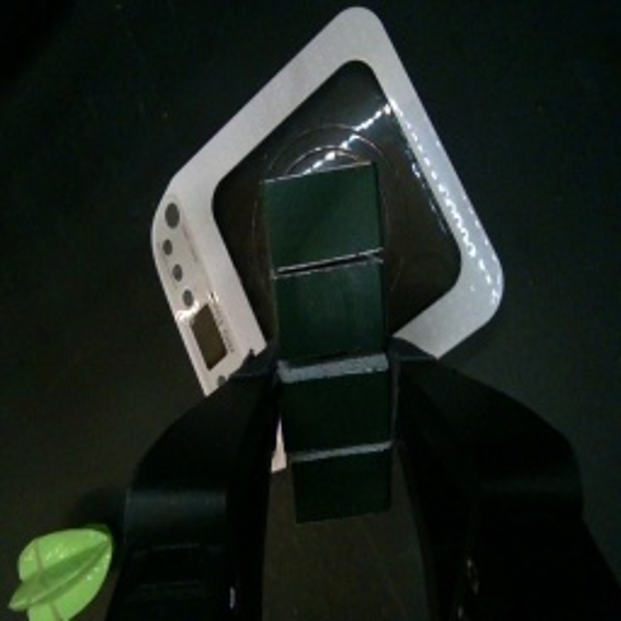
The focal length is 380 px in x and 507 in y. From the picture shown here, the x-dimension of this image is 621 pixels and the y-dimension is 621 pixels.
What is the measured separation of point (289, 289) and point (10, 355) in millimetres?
326

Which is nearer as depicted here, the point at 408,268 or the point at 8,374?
the point at 408,268

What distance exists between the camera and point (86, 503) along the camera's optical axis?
0.973 ft

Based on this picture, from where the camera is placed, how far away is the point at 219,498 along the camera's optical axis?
7.1 centimetres

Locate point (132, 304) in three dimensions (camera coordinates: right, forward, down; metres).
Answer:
(-0.139, 0.293, -0.002)

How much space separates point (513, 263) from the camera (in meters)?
0.23

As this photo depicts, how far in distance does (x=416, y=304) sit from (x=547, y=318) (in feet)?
0.26

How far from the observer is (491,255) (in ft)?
0.68

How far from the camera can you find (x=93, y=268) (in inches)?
11.91

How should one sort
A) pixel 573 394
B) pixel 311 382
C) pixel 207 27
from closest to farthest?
pixel 311 382 → pixel 573 394 → pixel 207 27

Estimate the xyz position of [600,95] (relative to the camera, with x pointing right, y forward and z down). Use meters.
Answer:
(0.170, 0.223, -0.094)

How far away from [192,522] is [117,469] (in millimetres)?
262

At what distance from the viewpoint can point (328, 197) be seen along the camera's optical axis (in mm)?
108

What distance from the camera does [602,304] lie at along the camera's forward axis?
218mm

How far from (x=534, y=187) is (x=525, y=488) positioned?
201mm

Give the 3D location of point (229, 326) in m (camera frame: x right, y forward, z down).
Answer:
(-0.054, 0.250, 0.009)

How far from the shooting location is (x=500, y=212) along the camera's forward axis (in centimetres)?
23.3

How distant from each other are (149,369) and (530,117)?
0.951 ft

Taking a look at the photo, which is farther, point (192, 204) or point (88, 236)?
point (88, 236)

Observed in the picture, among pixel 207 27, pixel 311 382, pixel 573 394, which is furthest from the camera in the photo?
pixel 207 27

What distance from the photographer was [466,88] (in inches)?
9.46

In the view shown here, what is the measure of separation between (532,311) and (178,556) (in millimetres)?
224

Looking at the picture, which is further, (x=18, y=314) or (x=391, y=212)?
(x=18, y=314)
